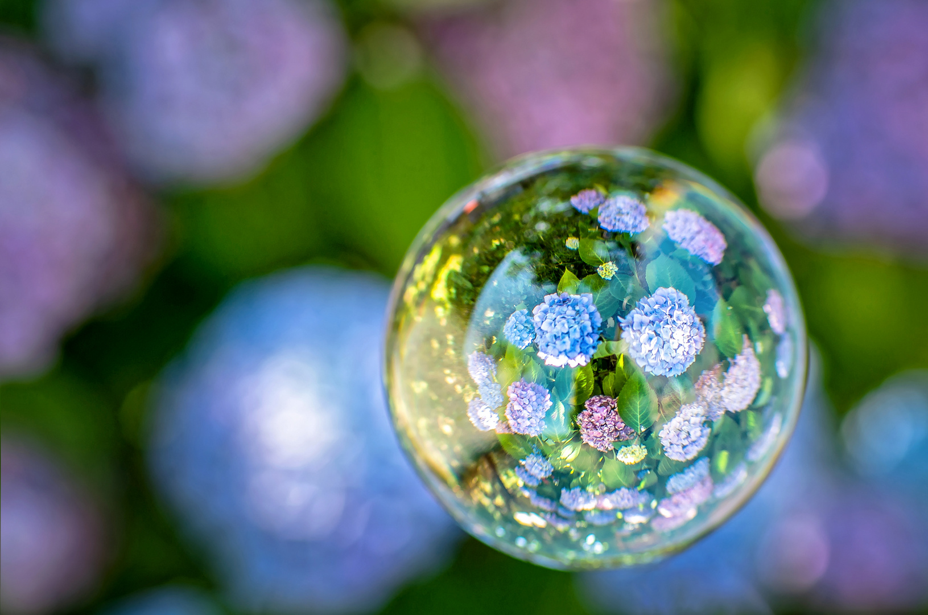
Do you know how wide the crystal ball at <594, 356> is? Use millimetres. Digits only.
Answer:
80
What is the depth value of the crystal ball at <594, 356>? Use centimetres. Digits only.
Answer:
17.7
